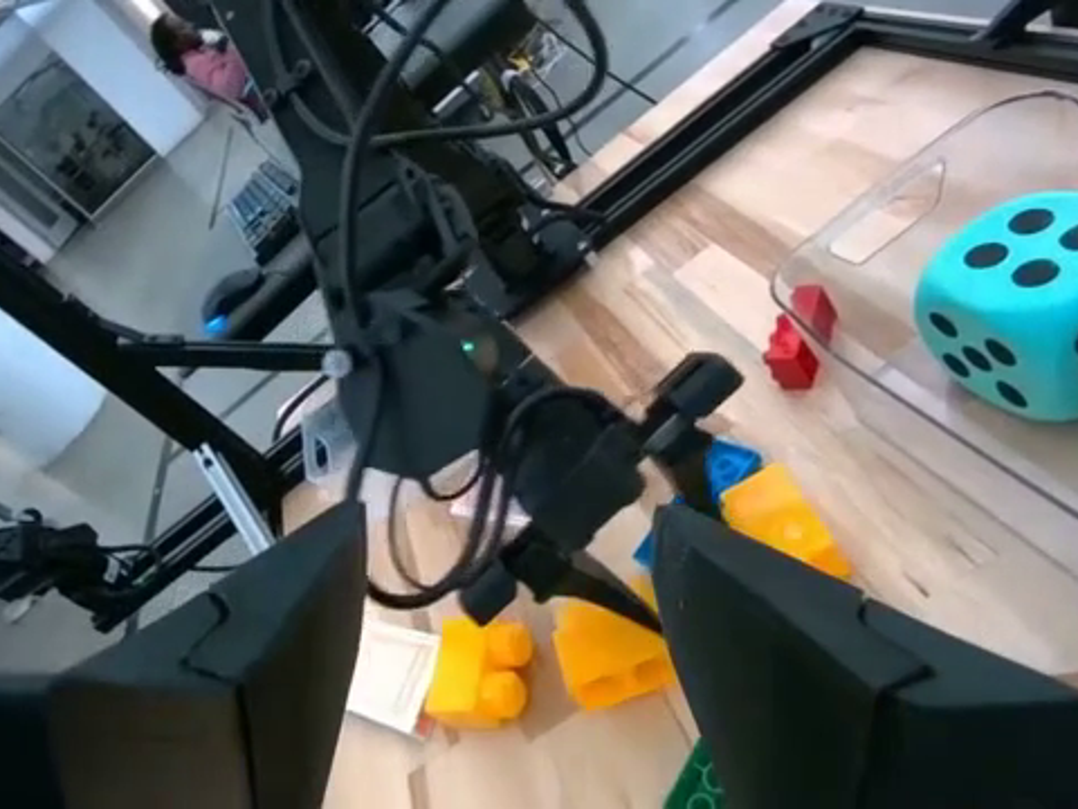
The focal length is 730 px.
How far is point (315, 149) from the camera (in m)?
0.382
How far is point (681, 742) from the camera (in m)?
0.382
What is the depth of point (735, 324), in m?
0.549
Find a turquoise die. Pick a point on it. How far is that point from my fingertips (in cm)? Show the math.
Where the fingertips would meet: at (514, 532), depth ≈ 10.9 cm
Turquoise die: at (1034, 277), depth ≈ 32.9 cm
Forward = object depth - fingertip depth = 32.9 - 10.9 = 22.0 cm
Right of the fingertips ≈ 25.8 cm
Down from the fingertips ≈ -7.8 cm
Distance = √(forward² + right² + down²) = √(22.0² + 25.8² + (-7.8)²) = 34.8 cm
